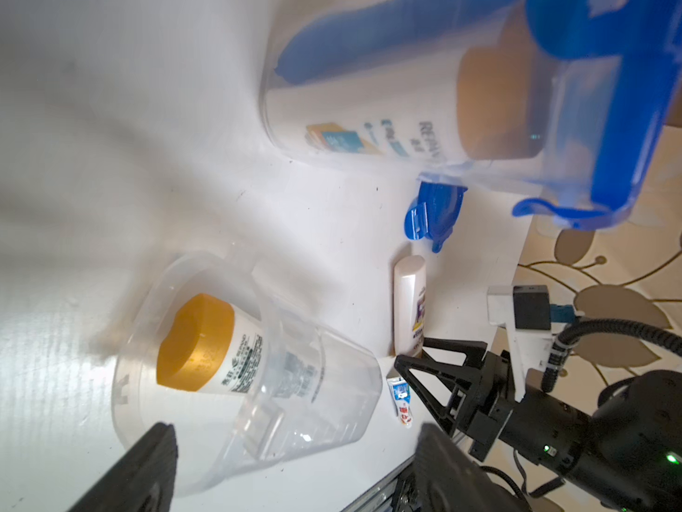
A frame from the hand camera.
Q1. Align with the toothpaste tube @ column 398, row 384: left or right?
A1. Right.

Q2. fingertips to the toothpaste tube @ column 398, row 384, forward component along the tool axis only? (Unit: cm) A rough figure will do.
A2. 20 centimeters.

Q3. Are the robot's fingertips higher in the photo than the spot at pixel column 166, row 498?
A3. Yes.

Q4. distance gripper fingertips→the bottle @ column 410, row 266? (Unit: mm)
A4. 240 millimeters.

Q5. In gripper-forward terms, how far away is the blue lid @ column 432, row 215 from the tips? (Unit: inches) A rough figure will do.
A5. 9 inches.

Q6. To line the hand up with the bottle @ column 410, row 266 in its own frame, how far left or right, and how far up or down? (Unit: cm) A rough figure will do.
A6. Right: 11 centimeters, then down: 5 centimeters.

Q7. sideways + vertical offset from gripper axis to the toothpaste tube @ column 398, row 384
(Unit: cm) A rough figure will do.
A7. Right: 12 centimeters, then down: 20 centimeters.

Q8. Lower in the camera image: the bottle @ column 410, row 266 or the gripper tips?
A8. The gripper tips.

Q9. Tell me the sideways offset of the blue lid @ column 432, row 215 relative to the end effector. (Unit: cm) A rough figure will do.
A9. Right: 14 centimeters.

